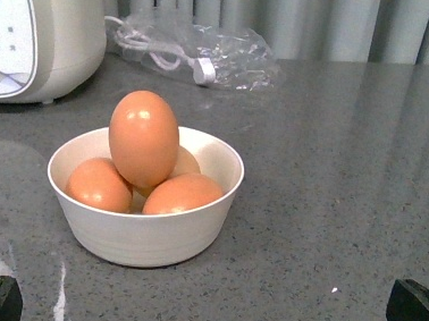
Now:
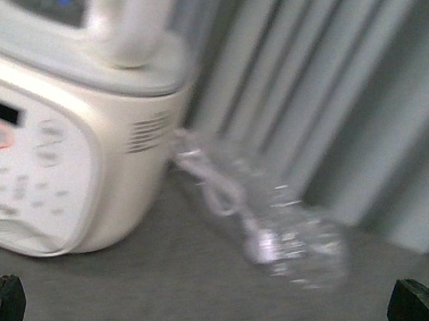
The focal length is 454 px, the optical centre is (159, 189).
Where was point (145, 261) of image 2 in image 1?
[108, 101]
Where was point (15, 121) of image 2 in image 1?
out of view
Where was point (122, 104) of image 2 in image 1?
out of view
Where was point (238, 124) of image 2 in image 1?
out of view
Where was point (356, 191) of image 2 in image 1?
[284, 23]
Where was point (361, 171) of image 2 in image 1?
[281, 4]
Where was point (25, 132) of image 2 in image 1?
out of view
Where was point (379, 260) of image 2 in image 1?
[320, 71]
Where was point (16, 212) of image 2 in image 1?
out of view
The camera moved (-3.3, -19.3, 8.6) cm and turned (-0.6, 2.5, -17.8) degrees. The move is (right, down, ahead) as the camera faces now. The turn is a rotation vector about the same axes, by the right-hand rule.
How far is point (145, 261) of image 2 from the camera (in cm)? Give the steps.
Match in image 1: (108, 101)
Lens distortion: small
Without the rotation = (108, 101) rotated by (0.6, -2.5, 17.8) degrees = (118, 81)
Parallax in y = 81 - 261 = -180 px
Pixels from centre = 81 - 189 = -108 px
Depth = (focal length * move down - pixels from centre * move ahead) / parallax = (454 * (-19.3) - (-108) * 8.6) / (-180) = (-8762.2 - (-928.8)) / (-180) = -7833.4 / (-180) = 43.5 cm
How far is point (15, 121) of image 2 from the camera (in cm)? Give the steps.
Match in image 1: out of view, so can't triangulate
Depth: about 30.1 cm
